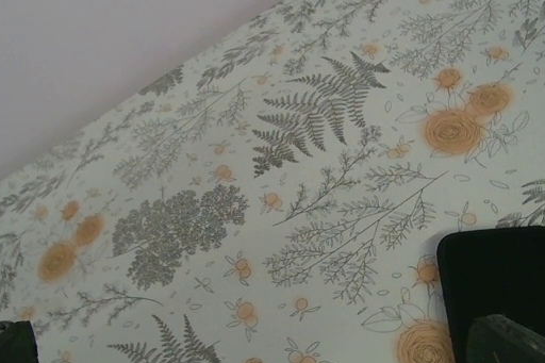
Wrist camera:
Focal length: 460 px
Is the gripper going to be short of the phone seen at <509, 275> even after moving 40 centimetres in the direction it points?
no
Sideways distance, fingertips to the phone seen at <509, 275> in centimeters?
16 centimetres to the right
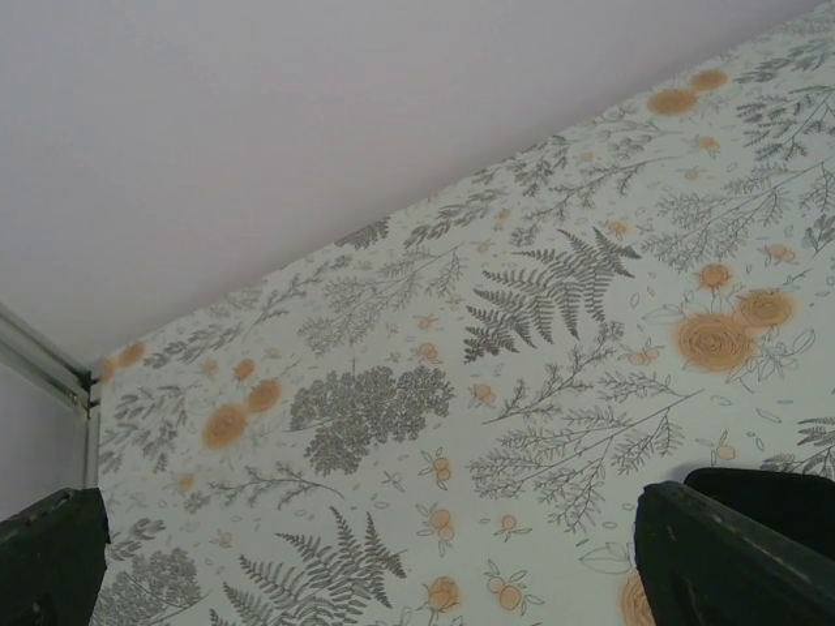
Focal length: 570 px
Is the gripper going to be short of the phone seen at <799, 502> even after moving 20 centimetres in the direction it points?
no
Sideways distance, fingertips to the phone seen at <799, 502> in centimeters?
22 centimetres to the right
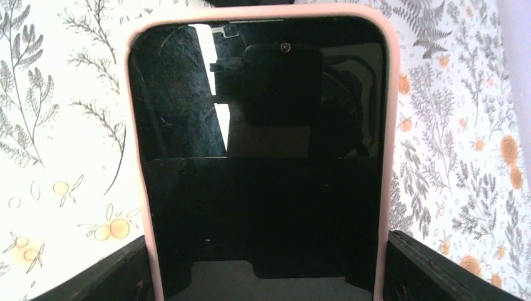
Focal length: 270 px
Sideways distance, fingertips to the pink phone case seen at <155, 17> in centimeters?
3 centimetres to the left
